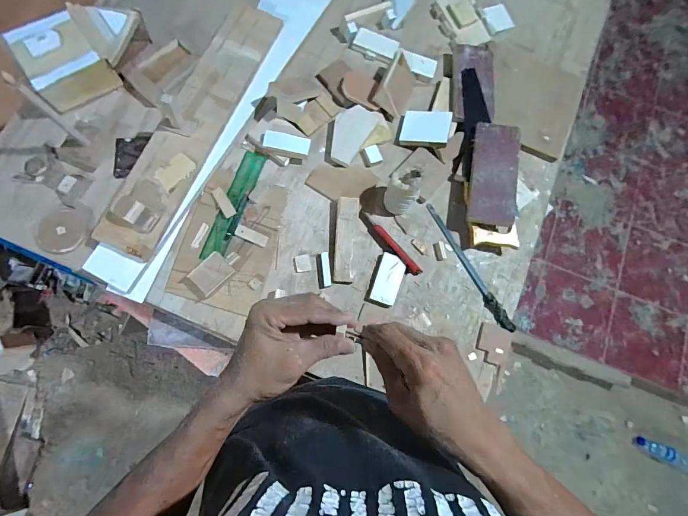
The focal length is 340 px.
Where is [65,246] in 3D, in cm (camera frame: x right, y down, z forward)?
(-54.5, -2.2, 64.1)

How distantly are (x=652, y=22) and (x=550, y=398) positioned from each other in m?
1.72

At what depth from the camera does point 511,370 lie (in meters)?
1.41

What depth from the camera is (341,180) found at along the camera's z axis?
0.73m

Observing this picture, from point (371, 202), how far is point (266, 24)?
0.45 m

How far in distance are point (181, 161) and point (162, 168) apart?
39 millimetres

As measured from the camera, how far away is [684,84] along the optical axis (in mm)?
1579

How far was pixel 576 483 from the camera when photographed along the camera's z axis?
1341mm

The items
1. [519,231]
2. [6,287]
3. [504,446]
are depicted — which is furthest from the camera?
[6,287]

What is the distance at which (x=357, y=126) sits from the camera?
74.1 centimetres

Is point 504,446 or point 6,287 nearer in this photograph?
point 504,446

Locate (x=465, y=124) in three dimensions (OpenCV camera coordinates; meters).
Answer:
(0.267, -0.296, 0.774)

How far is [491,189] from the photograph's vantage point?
71.4 centimetres

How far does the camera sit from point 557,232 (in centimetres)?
141.8

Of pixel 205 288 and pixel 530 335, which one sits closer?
pixel 205 288

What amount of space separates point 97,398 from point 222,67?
48.97 inches

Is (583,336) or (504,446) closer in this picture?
(504,446)

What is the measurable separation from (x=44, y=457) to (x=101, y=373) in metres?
0.32

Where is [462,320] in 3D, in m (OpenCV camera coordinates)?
(0.243, 0.130, 0.714)

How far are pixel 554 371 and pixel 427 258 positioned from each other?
103.3cm

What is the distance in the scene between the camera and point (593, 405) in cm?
137.8

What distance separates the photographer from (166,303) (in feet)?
2.13

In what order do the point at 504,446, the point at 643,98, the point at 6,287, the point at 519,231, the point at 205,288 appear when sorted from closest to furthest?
the point at 504,446
the point at 205,288
the point at 519,231
the point at 6,287
the point at 643,98
